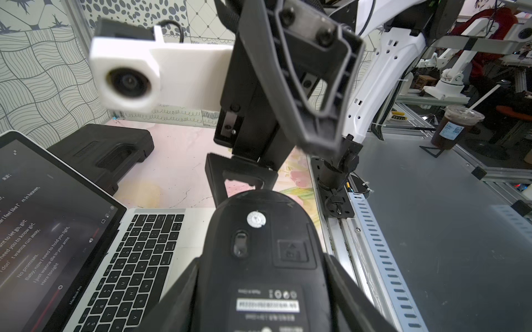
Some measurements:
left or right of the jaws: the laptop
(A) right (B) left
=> B
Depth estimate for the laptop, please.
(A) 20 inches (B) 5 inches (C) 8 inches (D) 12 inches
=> D
